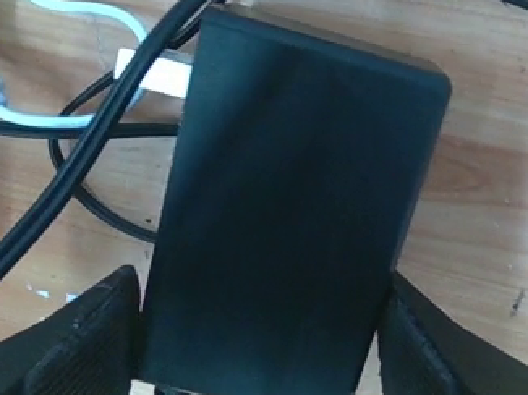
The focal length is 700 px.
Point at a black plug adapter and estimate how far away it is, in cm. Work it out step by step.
Position in the image: (313, 114)
Opposite edges: (167, 188), (400, 244)
Apparent size = √((400 − 167)² + (244 − 188)²) = 240 px
True size ≈ 4.3 cm
Distance from the camera = focal length × true size ÷ apparent size = 700 × 4.3 ÷ 240 = 12.5 cm
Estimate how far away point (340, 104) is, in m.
0.118
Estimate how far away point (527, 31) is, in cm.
13.7
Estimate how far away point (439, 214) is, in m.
0.150
